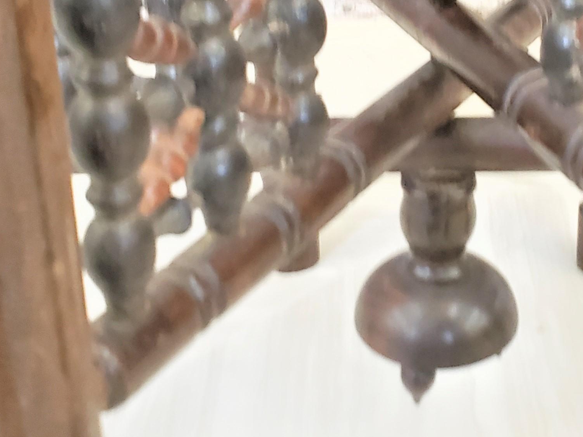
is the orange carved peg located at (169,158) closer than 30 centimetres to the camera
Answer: no
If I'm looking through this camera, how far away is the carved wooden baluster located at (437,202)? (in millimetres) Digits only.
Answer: 821
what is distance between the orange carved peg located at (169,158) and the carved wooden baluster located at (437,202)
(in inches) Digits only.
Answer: 9.4
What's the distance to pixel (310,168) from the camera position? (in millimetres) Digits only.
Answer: 709
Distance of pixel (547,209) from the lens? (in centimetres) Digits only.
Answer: 98.3
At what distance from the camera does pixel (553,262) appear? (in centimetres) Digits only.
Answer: 92.7
